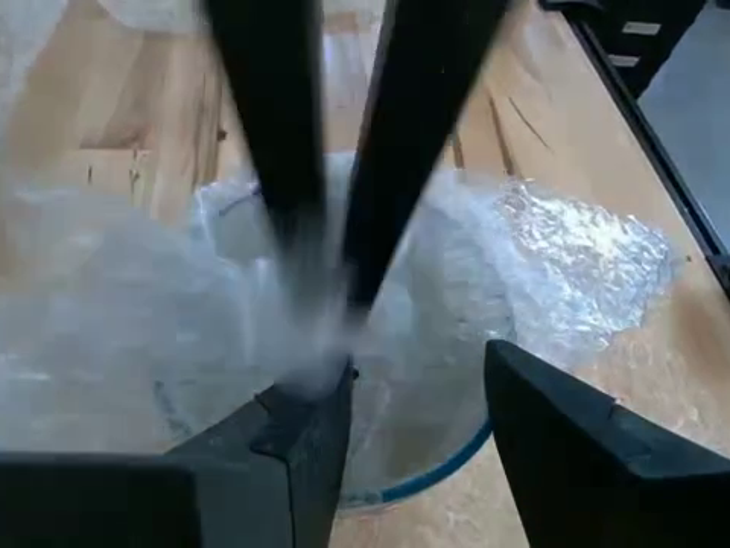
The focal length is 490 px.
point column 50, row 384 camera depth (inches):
7.6
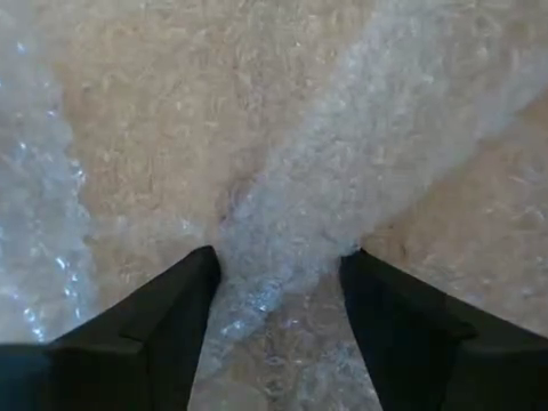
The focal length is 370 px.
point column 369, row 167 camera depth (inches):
4.1
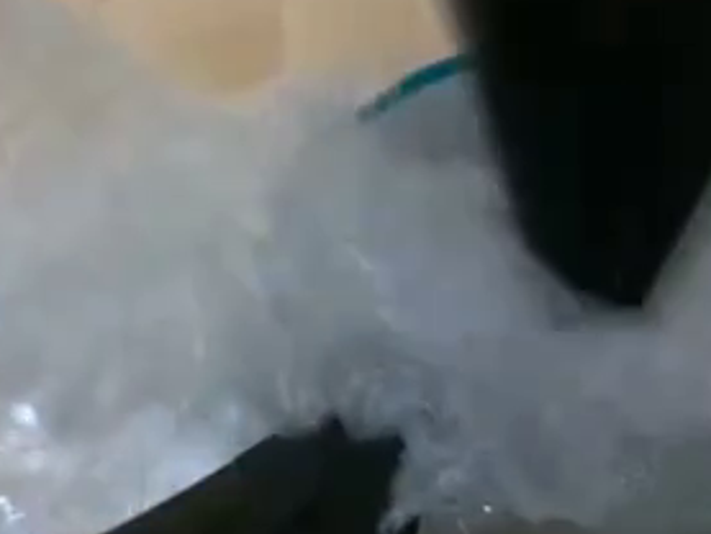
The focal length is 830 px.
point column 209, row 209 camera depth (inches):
7.9
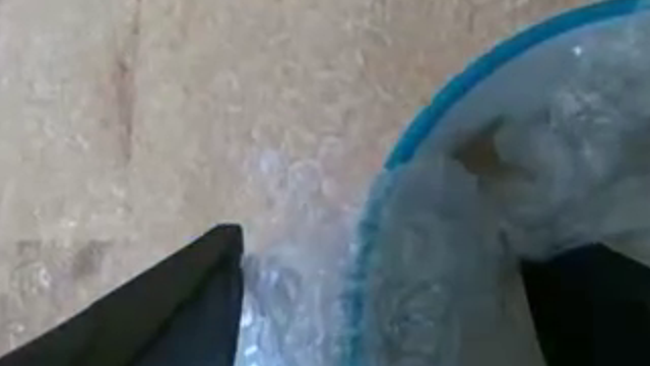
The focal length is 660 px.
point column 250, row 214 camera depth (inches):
6.9
